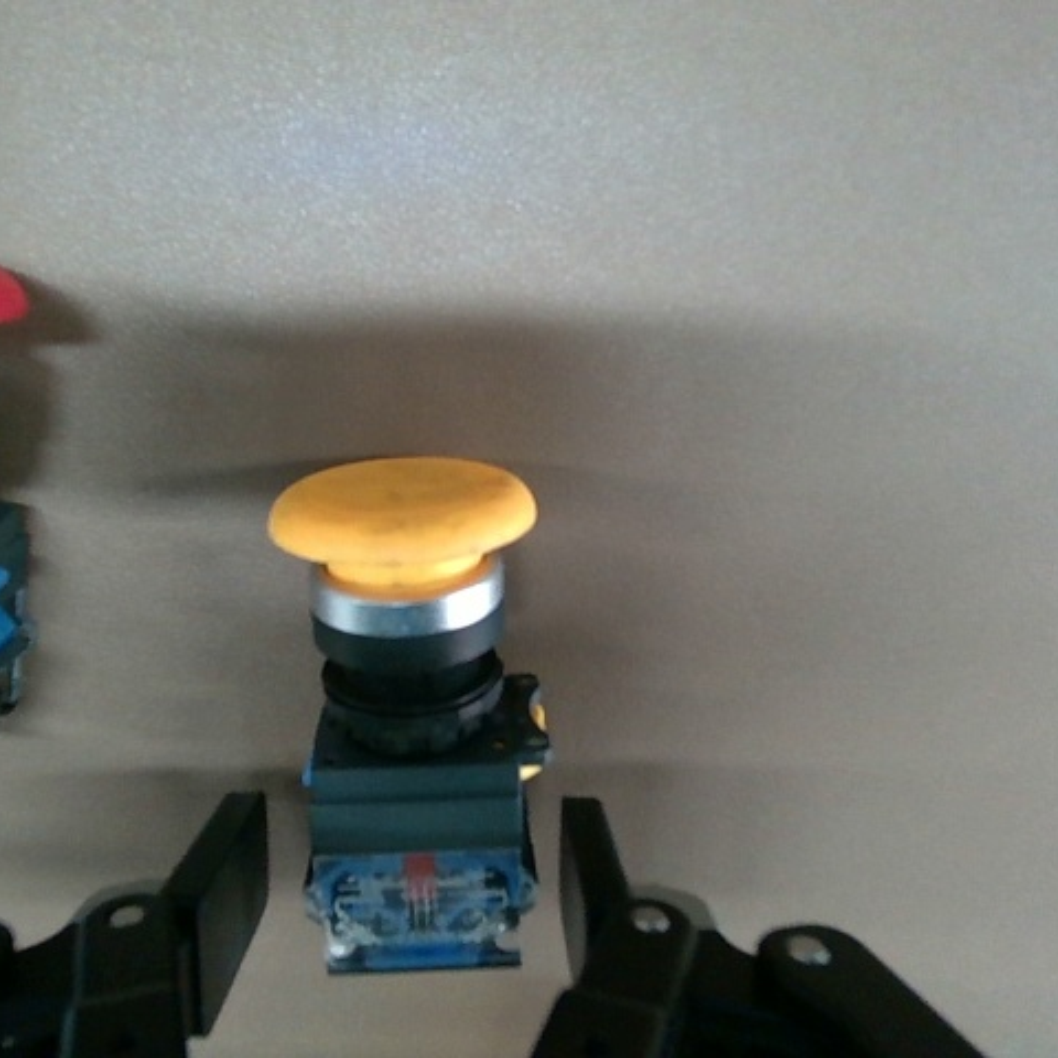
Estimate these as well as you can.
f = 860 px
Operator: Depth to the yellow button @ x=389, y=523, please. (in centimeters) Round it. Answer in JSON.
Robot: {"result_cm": 12}
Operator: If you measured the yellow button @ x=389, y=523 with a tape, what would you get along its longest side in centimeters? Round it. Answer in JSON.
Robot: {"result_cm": 4}
